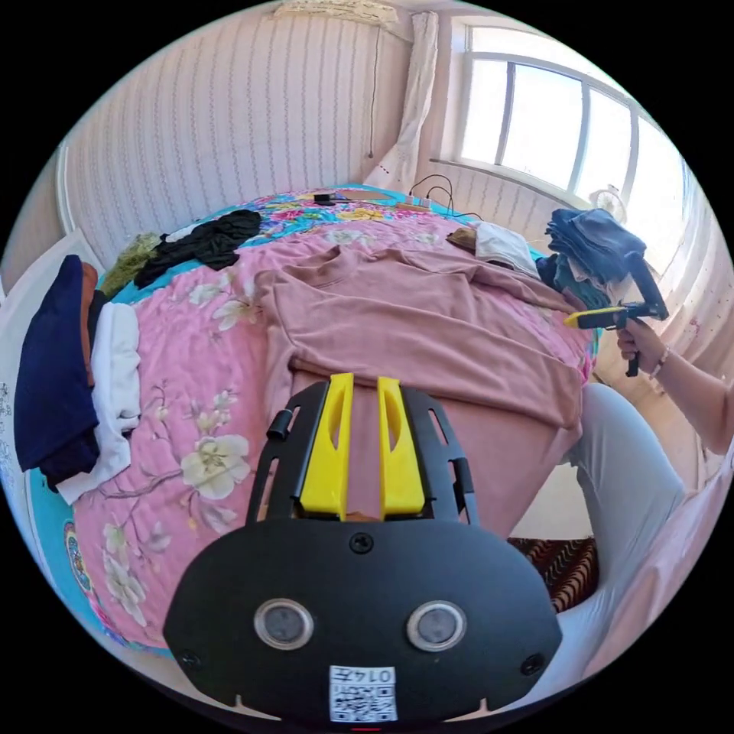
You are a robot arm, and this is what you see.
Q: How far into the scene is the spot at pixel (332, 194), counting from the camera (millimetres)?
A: 896 mm
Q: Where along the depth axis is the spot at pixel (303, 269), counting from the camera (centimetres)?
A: 38.6 cm
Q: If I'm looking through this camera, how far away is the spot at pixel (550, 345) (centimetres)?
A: 33.7 cm
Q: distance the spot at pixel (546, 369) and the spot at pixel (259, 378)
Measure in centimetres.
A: 44.8 cm
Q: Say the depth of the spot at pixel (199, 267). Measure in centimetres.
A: 46.0 cm
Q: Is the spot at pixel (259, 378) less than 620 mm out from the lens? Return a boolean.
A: true
